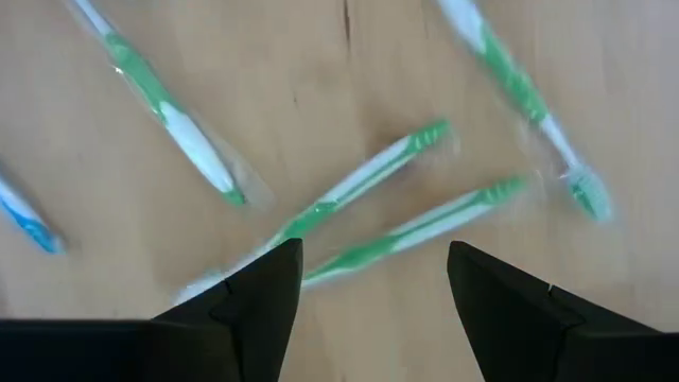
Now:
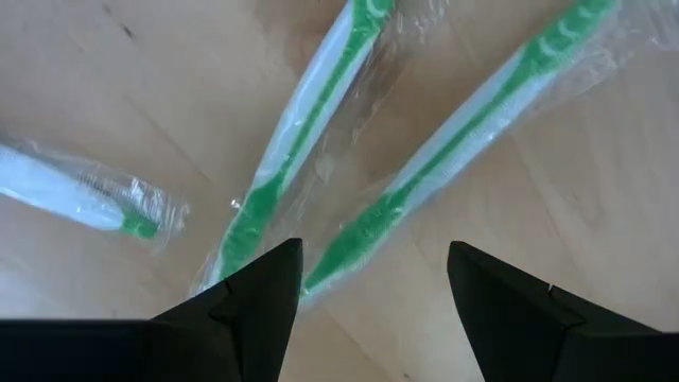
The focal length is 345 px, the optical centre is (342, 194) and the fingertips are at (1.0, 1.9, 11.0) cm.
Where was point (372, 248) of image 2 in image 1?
[367, 262]
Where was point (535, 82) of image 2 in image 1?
[480, 206]
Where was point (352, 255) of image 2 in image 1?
[350, 263]
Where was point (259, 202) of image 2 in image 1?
[322, 209]
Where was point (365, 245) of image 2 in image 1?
[363, 259]
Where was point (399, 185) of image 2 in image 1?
[398, 232]
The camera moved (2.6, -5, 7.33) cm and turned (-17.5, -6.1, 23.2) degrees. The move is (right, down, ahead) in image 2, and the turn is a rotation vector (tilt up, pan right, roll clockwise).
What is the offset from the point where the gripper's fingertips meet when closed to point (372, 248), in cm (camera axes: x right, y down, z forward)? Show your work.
In image 1: (367, 262)
Lens distortion: small
Corrected for the turn = (367, 262) rotated by (17.5, 6.1, -23.2) degrees = (407, 136)
Parallax in y = 136 - 248 = -112 px
Pixels from centre = 136 - 194 = -58 px
Depth = (focal length × move down - pixels from centre × move ahead) / parallax = (345 × (-5) - (-58) × 7.33) / (-112) = (-1725 - (-425.14)) / (-112) = -1299.86 / (-112) = 11.6 cm
Right of the camera = (x - centre x) × depth / focal length = (372 - 342) × 11.6 / 345 = 1.0 cm
Down from the camera = (y - centre y) × depth / focal length = (248 - 194) × 11.6 / 345 = 1.8 cm
From the fingertips = (right, down, depth) - fingertips = (1.0, 1.8, 11.6) - (1.0, 1.9, 11.0) = (0.0, -0.1, 0.6) cm
Would closing now pinch that exact spot? maybe
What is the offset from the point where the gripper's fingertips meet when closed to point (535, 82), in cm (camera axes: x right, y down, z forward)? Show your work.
In image 1: (480, 206)
Lens distortion: small
Corrected for the turn = (480, 206) rotated by (17.5, 6.1, -23.2) degrees = (505, 28)
Parallax in y = 28 - 82 = -54 px
Pixels from centre = 28 - 194 = -166 px
Depth = (focal length × move down - pixels from centre × move ahead) / parallax = (345 × (-5) - (-166) × 7.33) / (-54) = (-1725 - (-1216.78)) / (-54) = -508.22 / (-54) = 9.4 cm
Right of the camera = (x - centre x) × depth / focal length = (535 - 342) × 9.4 / 345 = 5.3 cm
Down from the camera = (y - centre y) × depth / focal length = (82 - 194) × 9.4 / 345 = -3.1 cm
From the fingertips = (right, down, depth) - fingertips = (5.3, -3.1, 9.4) - (1.0, 1.9, 11.0) = (4.3, -5.0, -1.6) cm
Would closing now pinch that exact spot? no
